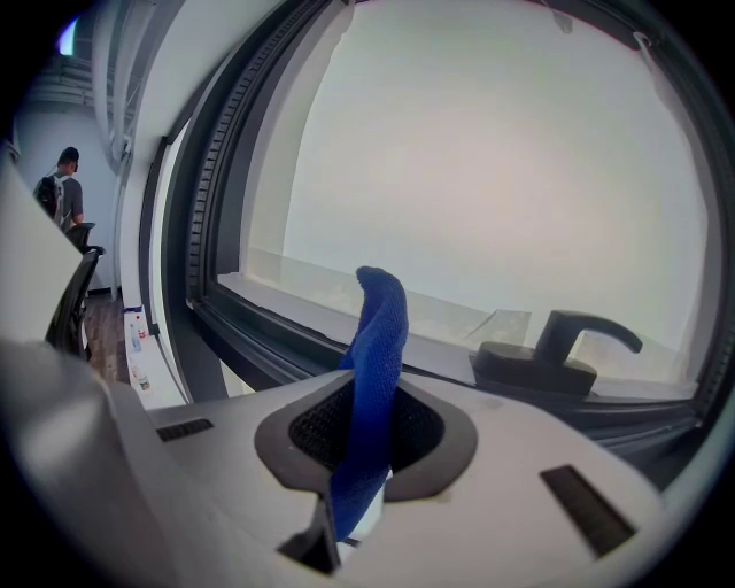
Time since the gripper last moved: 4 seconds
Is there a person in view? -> Yes, a person is standing in the background on the left.
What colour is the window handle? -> The window handle is black.
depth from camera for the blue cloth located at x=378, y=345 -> 3.4 inches
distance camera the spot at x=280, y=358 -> 5.0 inches
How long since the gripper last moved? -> 4 seconds
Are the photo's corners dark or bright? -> The corners of the photo are dark.
